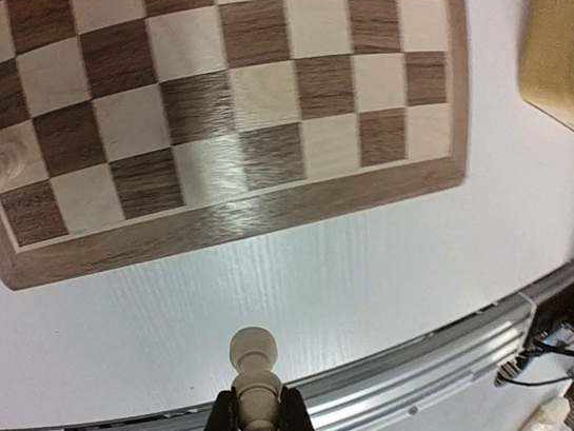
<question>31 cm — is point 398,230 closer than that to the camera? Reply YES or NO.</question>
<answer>YES</answer>
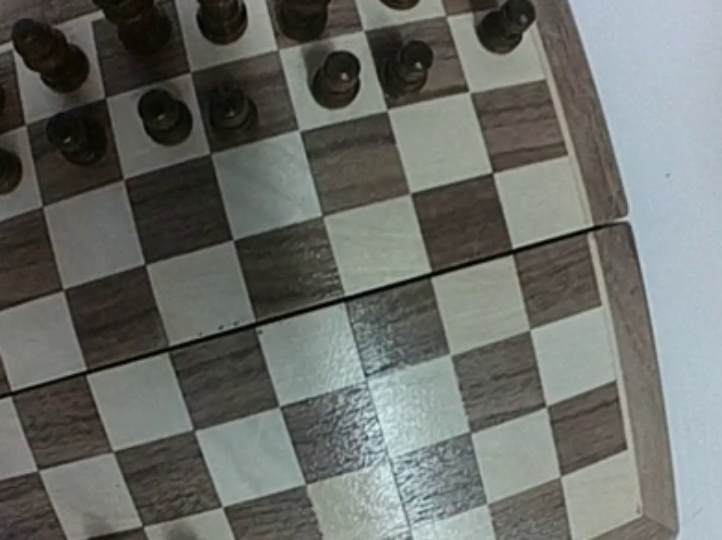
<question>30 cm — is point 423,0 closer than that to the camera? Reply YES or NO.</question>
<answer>YES</answer>
